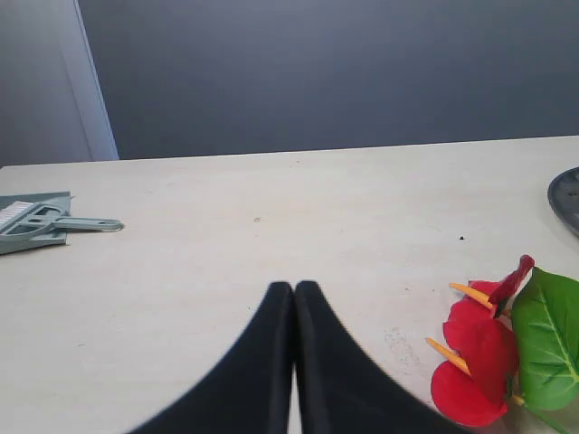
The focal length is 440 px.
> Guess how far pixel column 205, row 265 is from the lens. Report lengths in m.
0.45 m
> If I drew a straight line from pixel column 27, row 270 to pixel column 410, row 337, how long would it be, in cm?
38 cm
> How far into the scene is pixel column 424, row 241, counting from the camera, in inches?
19 in
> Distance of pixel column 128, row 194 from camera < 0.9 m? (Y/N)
Y
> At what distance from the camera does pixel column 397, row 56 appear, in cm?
96 cm
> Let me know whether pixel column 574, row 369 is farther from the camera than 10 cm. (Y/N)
Y
